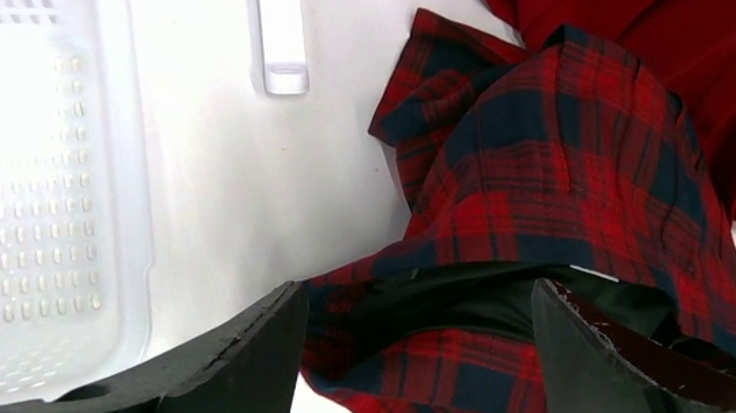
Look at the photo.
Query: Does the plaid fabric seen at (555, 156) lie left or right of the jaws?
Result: Right
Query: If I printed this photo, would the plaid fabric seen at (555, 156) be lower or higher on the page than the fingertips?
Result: Higher
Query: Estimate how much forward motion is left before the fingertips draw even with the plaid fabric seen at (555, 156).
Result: About 139 mm
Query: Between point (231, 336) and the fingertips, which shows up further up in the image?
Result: The fingertips
